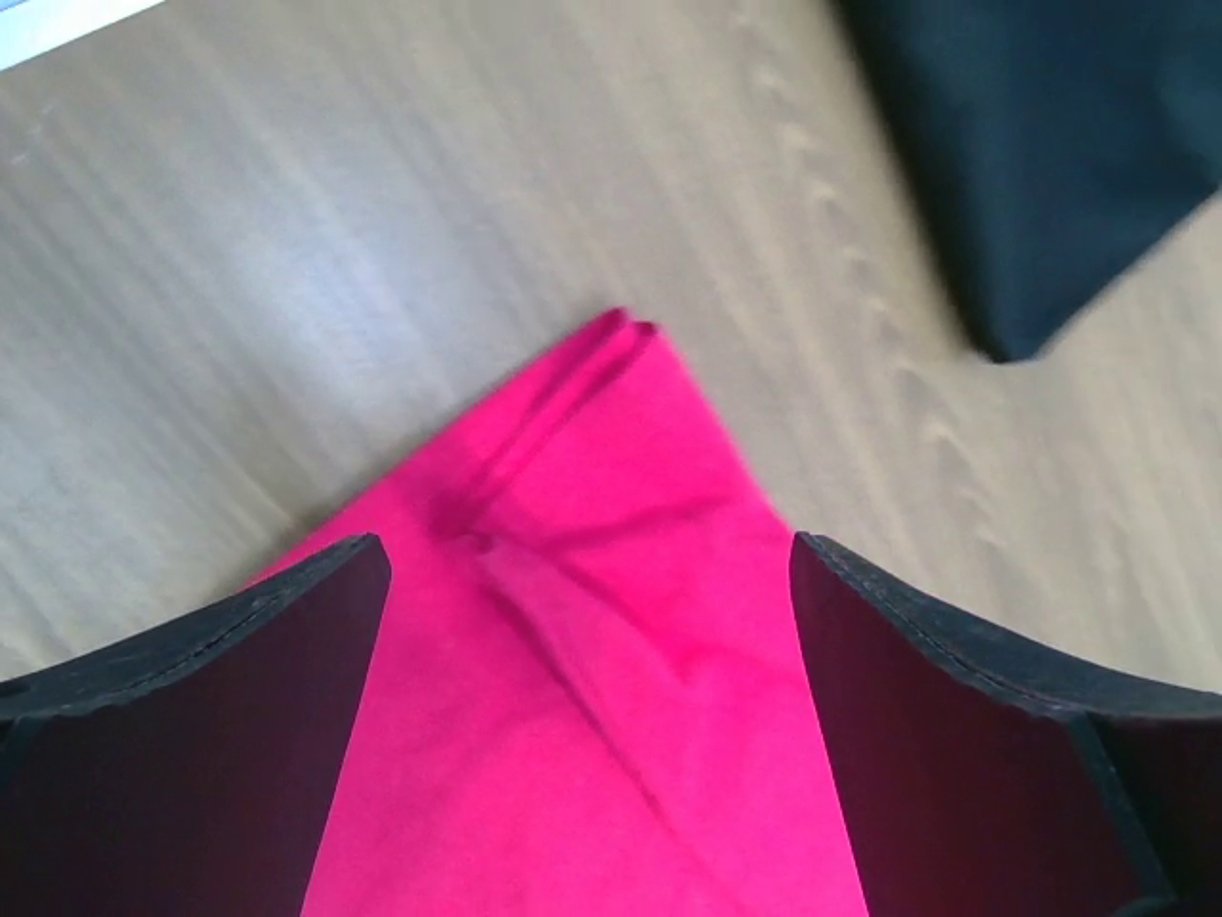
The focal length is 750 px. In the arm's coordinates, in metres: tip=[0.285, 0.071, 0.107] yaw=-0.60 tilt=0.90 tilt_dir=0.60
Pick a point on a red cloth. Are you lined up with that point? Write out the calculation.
Red cloth: at (587, 730)
Spot straight below the gripper: (471, 502)
Offset right in the image ~ 0.040 m
Offset up in the image ~ -0.084 m
Image right, in the arm's axes = (cos(yaw), sin(yaw)) = (cos(-0.60), sin(-0.60)) = (0.825, -0.565)
Image up, in the arm's axes = (-sin(yaw), cos(yaw)) = (0.565, 0.825)
Move = offset right * image right + offset up * image up = 0.040 * (0.825, -0.565) + (-0.084) * (0.565, 0.825) = (-0.014, -0.092) m
New position = tip + move = (0.285, 0.071) + (-0.014, -0.092) = (0.271, -0.021) m
Distance to move = sqrt((-0.014)**2 + (-0.092)**2) = 0.093 m
Lined up (within 0.02 m)? 0.093 >= 0.02, so no
